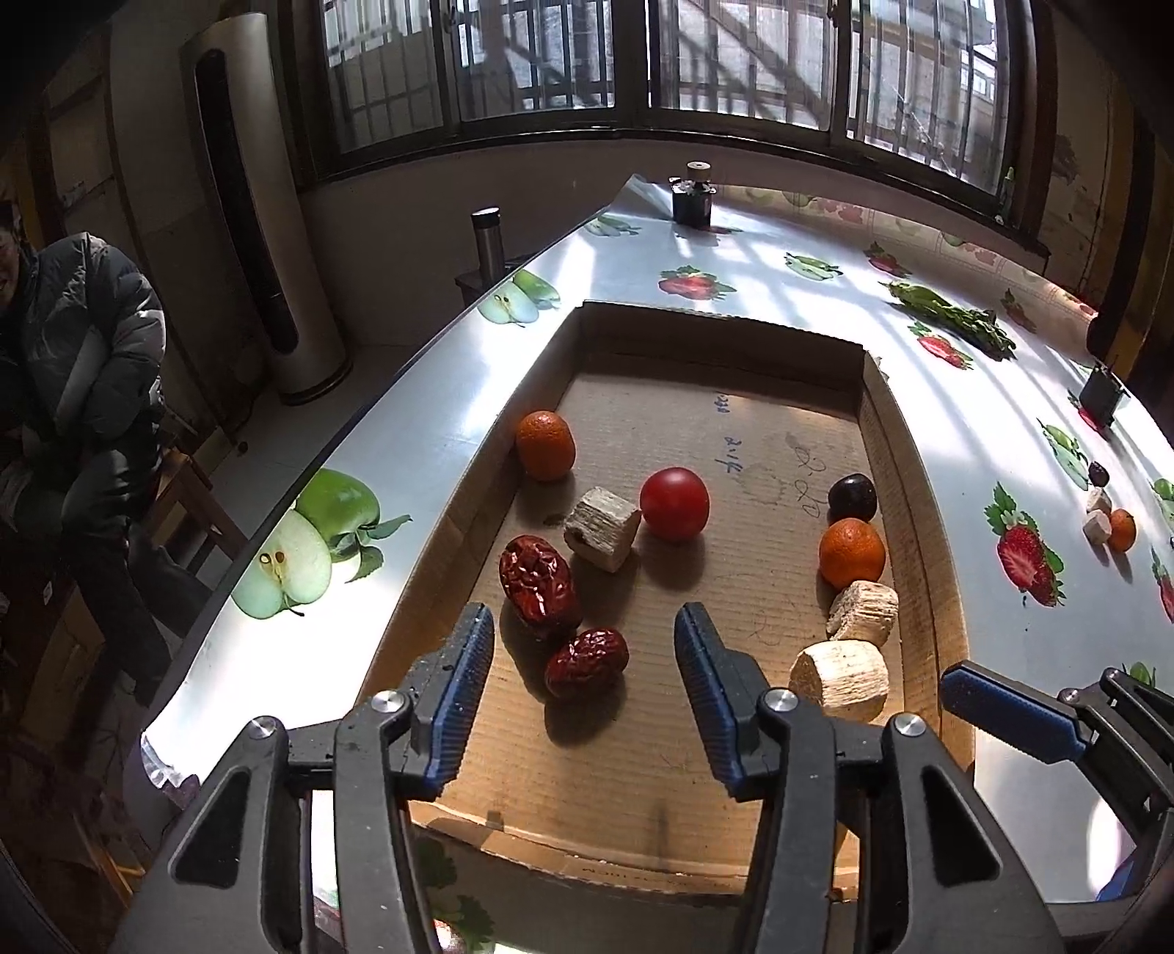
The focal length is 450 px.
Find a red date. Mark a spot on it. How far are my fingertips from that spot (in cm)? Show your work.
Where the fingertips would meet: at (584, 612), depth ≈ 13.1 cm
Red date: at (536, 574), depth ≈ 16.3 cm
Ahead = object depth − fingertip depth = 16.3 − 13.1 = 3.2 cm
Right of the fingertips ≈ -1.8 cm
Down from the fingertips ≈ -0.6 cm
Total distance = √(ahead² + right² + down²) = √(3.2² + (-1.8)² + (-0.6)²) = 3.7 cm
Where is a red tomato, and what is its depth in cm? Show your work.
Pixel: (674, 498)
Edge pixels: (665, 468), (685, 540)
Size in the image = √((685 − 665)² + (540 − 468)²) = 75 px
True size ≈ 3.1 cm
Distance from the camera = focal length × true size / size in the image = 450 × 3.1 / 75 = 18.6 cm
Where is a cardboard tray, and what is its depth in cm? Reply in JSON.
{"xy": [605, 789], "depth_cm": 13.1}
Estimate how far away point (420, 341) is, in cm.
171.7
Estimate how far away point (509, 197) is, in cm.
118.9
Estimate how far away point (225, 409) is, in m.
1.396
